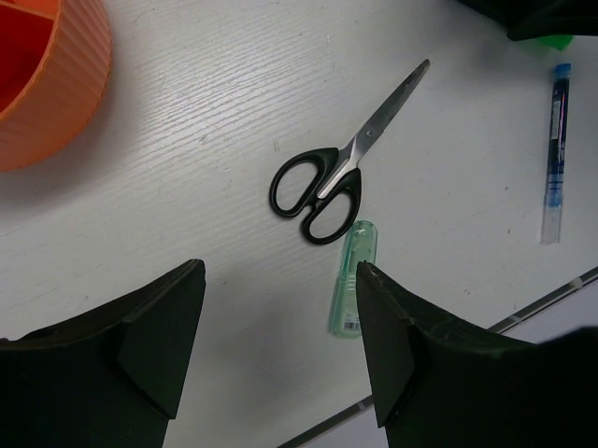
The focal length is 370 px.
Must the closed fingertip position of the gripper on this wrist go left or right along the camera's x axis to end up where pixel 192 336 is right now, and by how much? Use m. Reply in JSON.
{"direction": "left", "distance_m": 0.031}

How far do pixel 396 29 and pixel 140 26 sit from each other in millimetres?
173

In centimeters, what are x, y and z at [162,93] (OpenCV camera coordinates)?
(-8.3, -8.6, 23.4)

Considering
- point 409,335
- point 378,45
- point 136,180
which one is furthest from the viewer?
point 378,45

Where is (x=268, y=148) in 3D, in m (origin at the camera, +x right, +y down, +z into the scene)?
(-0.016, -0.054, 0.250)

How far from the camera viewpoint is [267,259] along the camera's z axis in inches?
10.16

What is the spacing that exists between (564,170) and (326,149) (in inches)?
8.13

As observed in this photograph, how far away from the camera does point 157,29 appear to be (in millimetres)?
229

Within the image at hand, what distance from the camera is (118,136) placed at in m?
0.23

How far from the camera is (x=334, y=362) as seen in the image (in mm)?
276

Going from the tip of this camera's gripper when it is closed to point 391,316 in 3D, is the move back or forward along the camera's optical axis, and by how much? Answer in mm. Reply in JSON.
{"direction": "back", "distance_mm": 54}

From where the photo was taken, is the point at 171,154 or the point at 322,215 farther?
the point at 322,215

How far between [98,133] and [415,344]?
0.747 ft

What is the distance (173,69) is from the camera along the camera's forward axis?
0.766ft

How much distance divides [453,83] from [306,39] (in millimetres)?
115

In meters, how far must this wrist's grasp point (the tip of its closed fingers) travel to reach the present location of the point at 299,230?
0.11

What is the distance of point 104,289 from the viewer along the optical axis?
0.24 meters

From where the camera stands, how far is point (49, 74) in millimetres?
147

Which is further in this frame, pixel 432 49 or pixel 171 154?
pixel 432 49

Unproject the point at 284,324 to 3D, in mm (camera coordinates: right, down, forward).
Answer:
(-5, 70, 265)

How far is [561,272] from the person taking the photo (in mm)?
309

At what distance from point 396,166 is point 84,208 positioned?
215mm

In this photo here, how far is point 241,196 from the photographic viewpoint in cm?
25.0

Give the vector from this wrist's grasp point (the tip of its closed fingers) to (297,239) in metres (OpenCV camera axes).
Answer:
(0.009, -0.008, 0.111)

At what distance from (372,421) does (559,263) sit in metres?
0.20

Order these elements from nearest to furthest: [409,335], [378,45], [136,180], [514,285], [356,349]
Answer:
[409,335] < [136,180] < [378,45] < [356,349] < [514,285]

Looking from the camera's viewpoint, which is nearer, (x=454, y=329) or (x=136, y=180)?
(x=454, y=329)
